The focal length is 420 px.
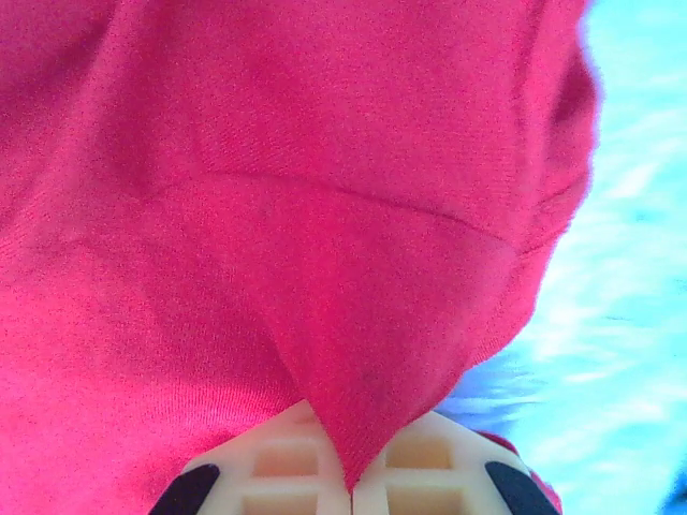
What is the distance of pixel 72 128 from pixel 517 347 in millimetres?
156

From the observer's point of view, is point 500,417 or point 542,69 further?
point 500,417

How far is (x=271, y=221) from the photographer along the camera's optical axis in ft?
0.360

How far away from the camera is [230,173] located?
10.5cm

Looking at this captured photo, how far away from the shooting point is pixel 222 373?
0.113m

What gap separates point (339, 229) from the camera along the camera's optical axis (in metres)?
0.110

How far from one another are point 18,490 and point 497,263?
14.9cm

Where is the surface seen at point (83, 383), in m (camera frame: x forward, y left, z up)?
(0.109, 0.069, -0.033)

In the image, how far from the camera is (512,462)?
63 millimetres

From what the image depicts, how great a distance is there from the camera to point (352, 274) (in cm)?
10.8

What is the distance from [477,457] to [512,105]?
8.7 cm

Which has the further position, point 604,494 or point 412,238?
point 604,494

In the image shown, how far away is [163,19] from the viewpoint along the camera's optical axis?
89mm

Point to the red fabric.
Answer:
(354, 354)

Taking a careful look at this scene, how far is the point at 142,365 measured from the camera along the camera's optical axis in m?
0.109

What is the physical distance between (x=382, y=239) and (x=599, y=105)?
77 mm

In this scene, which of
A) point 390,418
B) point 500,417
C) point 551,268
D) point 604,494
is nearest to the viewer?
point 390,418

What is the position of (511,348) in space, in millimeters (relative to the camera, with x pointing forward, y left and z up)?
(158, -63, -34)
